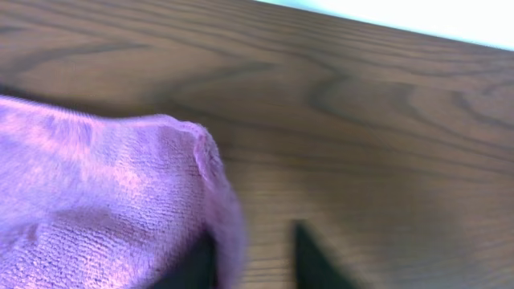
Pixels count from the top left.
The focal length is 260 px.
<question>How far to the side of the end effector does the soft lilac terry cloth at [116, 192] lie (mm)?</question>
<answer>left 98 mm</answer>
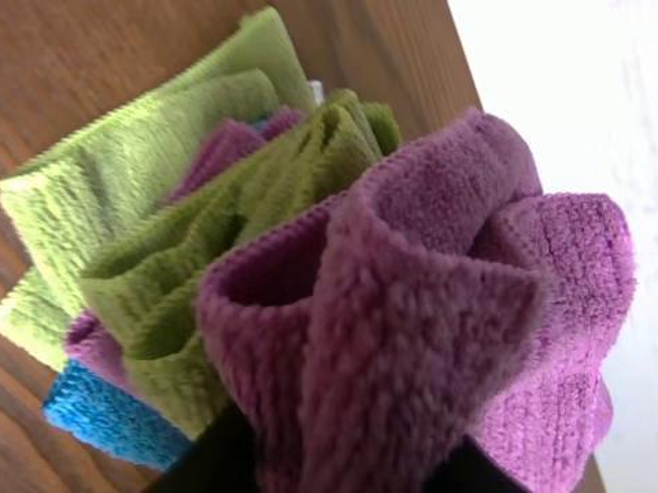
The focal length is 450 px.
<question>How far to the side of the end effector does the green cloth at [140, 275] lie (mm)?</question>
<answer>left 48 mm</answer>
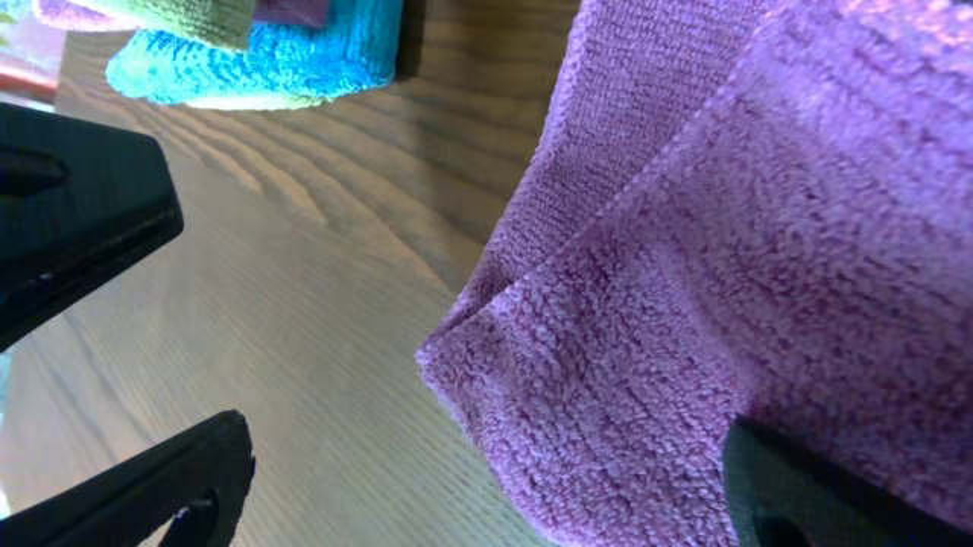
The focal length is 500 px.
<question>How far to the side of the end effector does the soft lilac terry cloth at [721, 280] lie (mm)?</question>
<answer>right 50 mm</answer>
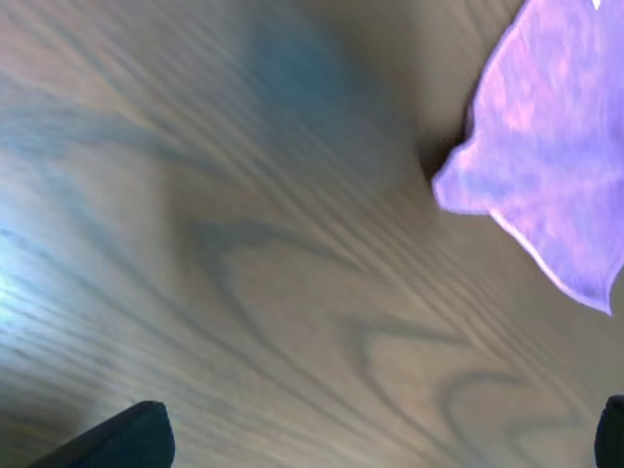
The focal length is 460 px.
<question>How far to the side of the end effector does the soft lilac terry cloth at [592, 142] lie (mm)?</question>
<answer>right 188 mm</answer>
